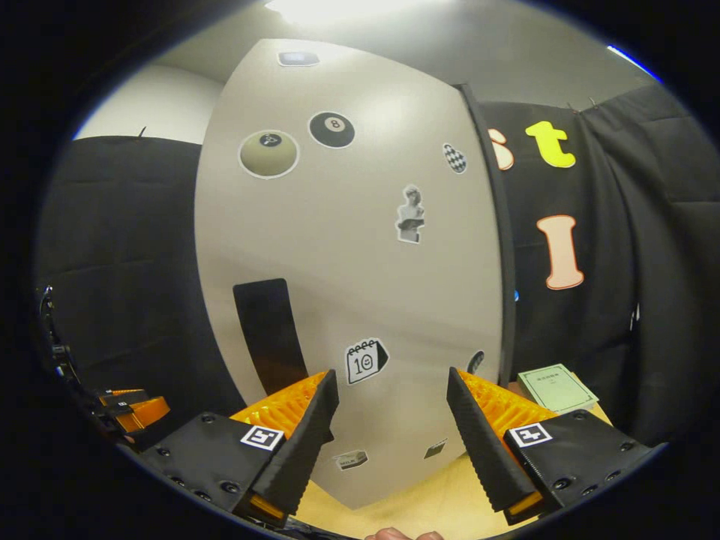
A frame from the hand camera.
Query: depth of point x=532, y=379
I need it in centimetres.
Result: 50.3 centimetres.
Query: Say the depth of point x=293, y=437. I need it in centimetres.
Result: Somewhere near 6.6 centimetres.
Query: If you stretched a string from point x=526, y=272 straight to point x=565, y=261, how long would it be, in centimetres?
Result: approx 17.6 centimetres
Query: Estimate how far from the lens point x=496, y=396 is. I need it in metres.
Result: Looks like 0.086 metres.
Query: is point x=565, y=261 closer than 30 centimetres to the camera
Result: No
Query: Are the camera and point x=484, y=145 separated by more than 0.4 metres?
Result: No
